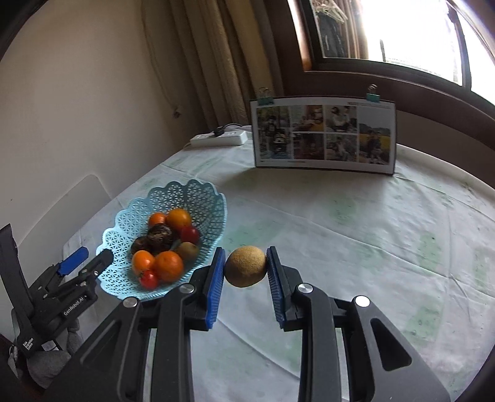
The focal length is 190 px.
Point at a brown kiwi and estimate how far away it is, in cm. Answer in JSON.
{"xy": [245, 270], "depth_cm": 10.7}
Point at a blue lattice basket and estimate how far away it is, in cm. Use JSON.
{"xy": [204, 198], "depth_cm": 29.3}
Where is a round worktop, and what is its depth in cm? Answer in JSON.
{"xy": [356, 235], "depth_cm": 22.0}
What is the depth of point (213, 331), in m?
0.168
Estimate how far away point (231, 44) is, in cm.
56.4
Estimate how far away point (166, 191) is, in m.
0.318
